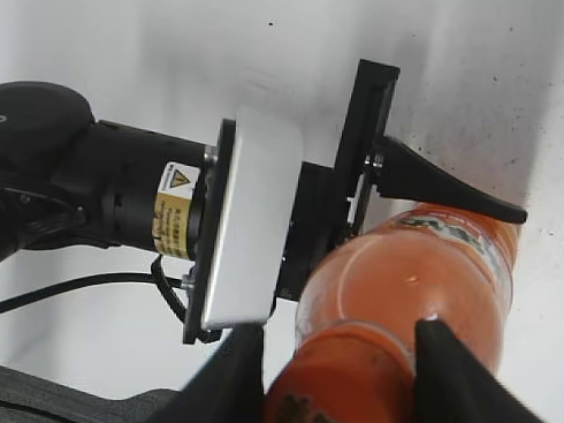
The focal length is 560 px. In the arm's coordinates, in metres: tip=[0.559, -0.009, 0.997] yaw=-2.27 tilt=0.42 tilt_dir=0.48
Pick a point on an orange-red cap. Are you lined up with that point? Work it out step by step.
Orange-red cap: at (337, 422)
Where the gripper would land: (342, 363)
Offset right in the image ≈ 0.006 m
Offset up in the image ≈ -0.004 m
Image right, in the arm's axes = (cos(yaw), sin(yaw)) = (cos(-2.27), sin(-2.27)) = (-0.644, -0.765)
Image up, in the arm's axes = (-sin(yaw), cos(yaw)) = (0.765, -0.644)
Move = offset right × image right + offset up × image up = 0.006 × (-0.644, -0.765) + (-0.004) × (0.765, -0.644) = (-0.007, -0.002) m
Goal = tip + move = (0.559, -0.009) + (-0.007, -0.002) = (0.552, -0.011) m
Distance to move = √((-0.007)² + (-0.002)²) = 0.007 m
Lined up (within 0.02 m)? 0.007 < 0.02, so yes
